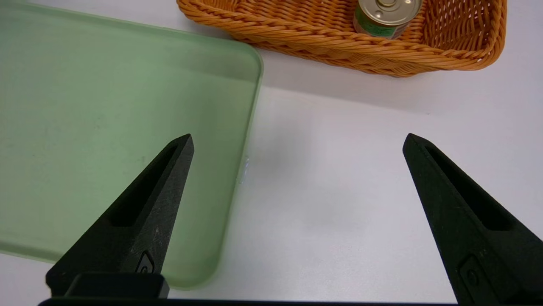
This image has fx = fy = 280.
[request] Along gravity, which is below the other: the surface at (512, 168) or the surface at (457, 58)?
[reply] the surface at (512, 168)
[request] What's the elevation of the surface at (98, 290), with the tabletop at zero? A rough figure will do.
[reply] 23 cm
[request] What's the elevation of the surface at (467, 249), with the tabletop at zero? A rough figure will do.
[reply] 21 cm
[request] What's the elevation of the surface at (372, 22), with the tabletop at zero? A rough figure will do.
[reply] 5 cm
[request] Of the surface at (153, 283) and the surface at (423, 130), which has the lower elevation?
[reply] the surface at (423, 130)
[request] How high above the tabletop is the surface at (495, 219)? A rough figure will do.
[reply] 22 cm
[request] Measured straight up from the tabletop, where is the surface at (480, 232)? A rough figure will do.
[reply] 22 cm
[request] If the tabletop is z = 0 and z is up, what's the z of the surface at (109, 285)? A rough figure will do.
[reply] 23 cm
